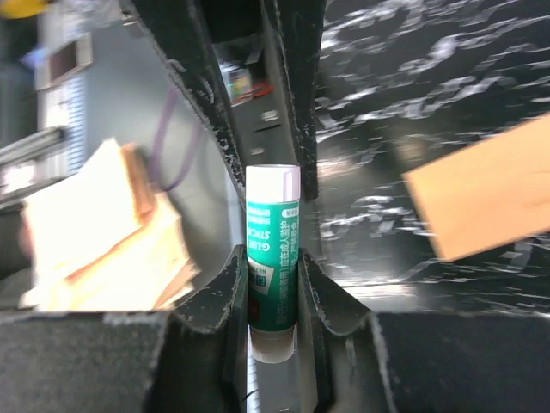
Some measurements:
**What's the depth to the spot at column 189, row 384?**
That's 4.4cm.

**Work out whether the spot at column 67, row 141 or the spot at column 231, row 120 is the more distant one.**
The spot at column 67, row 141 is more distant.

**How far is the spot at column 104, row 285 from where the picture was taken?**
The spot at column 104, row 285 sits about 55.6cm away.

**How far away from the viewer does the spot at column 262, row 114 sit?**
Close to 48.7cm.

